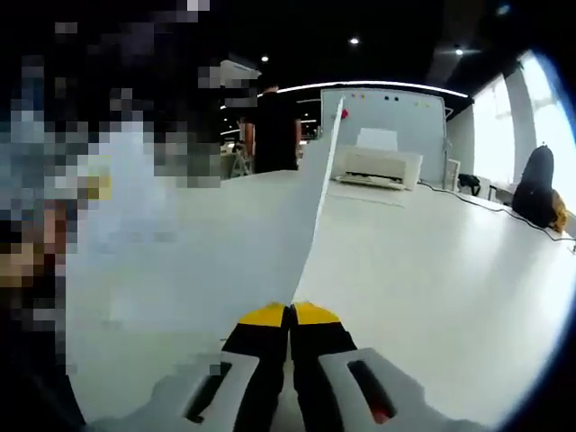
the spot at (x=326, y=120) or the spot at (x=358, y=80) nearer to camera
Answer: the spot at (x=326, y=120)
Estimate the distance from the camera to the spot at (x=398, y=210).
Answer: 36.7 cm
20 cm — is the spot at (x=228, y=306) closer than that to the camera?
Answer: yep
